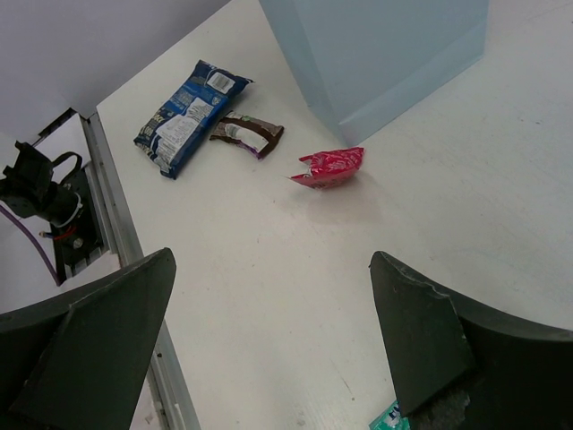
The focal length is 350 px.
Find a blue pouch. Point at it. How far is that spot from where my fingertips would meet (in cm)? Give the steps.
Where the fingertips would meet: at (271, 259), depth ~ 14.9 cm
Blue pouch: at (170, 138), depth ~ 55.1 cm
Ahead = object depth - fingertip depth = 55.1 - 14.9 = 40.2 cm
Right of the fingertips ~ -17.7 cm
Down from the fingertips ~ -14.6 cm
Distance = sqrt(ahead**2 + right**2 + down**2) = sqrt(40.2**2 + (-17.7)**2 + (-14.6)**2) = 46.3 cm
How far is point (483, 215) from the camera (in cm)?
35.4
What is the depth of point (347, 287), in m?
0.37
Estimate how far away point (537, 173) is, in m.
0.35
